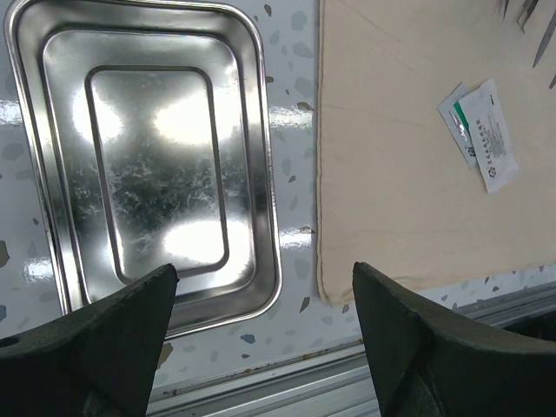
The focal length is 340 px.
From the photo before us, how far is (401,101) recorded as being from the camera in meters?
0.357

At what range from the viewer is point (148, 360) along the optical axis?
0.113 m

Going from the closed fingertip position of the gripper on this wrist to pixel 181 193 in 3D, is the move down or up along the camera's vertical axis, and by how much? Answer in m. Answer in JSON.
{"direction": "up", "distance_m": 0.039}

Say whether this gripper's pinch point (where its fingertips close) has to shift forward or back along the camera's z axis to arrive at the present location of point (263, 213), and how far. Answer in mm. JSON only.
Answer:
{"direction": "forward", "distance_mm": 151}

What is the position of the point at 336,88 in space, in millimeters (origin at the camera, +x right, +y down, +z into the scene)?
(51, -118, 324)

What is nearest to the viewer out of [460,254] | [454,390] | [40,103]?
[454,390]

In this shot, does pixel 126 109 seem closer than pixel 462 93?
Yes

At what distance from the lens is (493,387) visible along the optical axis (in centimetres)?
5.4

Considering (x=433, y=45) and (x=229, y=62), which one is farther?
(x=433, y=45)

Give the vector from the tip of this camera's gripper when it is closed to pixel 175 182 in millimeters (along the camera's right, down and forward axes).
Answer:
(-82, -49, 132)

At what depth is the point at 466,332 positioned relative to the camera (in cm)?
7.5

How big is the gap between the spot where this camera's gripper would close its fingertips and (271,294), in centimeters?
14.3

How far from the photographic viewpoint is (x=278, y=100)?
30.9 centimetres

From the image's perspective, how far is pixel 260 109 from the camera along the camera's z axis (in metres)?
0.263

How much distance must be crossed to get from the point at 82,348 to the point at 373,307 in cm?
8.7

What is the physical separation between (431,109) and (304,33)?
0.549 ft

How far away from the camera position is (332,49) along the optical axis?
1.040ft

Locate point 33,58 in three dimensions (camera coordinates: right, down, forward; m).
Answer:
(-0.167, -0.102, 0.224)

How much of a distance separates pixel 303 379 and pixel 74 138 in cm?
31.1

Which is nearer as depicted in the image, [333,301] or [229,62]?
[229,62]

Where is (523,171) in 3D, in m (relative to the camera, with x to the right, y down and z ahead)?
(0.322, -0.053, 0.449)

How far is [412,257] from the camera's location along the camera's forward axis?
390mm

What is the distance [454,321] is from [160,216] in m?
0.244

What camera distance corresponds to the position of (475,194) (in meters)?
0.418

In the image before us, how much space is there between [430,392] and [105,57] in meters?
0.287

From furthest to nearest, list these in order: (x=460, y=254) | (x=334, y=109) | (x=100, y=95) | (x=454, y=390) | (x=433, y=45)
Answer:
1. (x=460, y=254)
2. (x=433, y=45)
3. (x=334, y=109)
4. (x=100, y=95)
5. (x=454, y=390)

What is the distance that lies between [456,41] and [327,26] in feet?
0.549
